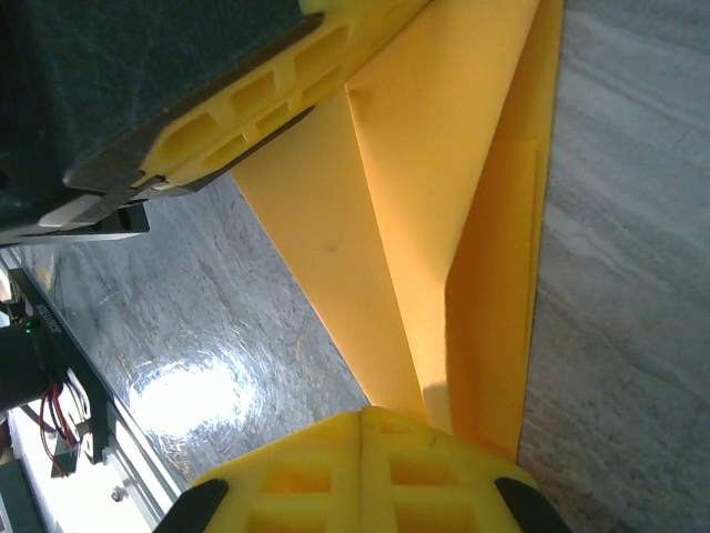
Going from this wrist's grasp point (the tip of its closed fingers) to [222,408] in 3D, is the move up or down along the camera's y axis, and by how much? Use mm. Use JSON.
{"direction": "down", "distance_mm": 21}

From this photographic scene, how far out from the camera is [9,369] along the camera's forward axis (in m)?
0.306

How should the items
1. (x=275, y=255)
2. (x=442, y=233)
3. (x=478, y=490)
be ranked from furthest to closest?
(x=275, y=255)
(x=442, y=233)
(x=478, y=490)

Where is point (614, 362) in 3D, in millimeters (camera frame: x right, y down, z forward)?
(43, 16, 72)

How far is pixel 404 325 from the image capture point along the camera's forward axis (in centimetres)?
10.0

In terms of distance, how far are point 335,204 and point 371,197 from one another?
1.2cm

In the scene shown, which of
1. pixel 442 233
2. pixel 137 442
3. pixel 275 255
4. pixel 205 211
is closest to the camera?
pixel 442 233

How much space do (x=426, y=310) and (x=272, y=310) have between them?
59 millimetres

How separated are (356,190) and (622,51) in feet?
0.187

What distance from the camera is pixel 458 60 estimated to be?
0.077m

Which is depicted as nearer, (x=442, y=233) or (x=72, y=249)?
(x=442, y=233)

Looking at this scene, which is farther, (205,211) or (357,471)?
(205,211)

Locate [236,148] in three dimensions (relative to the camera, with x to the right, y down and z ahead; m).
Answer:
(-0.024, -0.024, 0.087)

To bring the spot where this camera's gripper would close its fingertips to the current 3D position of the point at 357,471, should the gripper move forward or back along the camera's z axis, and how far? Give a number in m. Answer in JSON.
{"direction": "back", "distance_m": 0.028}

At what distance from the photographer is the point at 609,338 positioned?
0.235 ft

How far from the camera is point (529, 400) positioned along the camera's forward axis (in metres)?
0.083

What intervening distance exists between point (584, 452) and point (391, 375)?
0.044m

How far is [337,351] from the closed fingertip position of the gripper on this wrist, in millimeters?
29

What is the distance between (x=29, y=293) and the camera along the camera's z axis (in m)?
0.362

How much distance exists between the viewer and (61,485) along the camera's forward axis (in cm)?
46.0

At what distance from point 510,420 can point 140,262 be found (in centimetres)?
17.8

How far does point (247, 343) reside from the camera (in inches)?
5.89

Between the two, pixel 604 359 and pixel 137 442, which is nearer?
pixel 604 359

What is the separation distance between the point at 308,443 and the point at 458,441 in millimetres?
26

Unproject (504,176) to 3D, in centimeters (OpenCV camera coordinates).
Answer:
(2.6, -1.6, 7.7)

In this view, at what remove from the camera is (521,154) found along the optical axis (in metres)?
0.074

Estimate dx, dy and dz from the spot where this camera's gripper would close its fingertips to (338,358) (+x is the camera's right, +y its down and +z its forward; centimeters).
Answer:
(-0.6, -1.0, 2.5)
